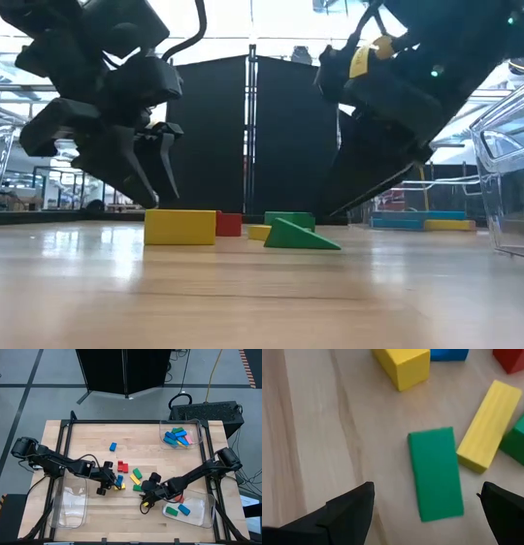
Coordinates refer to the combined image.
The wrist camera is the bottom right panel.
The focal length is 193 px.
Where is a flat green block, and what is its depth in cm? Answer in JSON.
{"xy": [435, 472], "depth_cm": 12.7}
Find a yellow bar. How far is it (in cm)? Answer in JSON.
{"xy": [489, 425], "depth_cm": 13.9}
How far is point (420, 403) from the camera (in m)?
0.161
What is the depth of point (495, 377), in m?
0.169
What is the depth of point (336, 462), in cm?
14.4
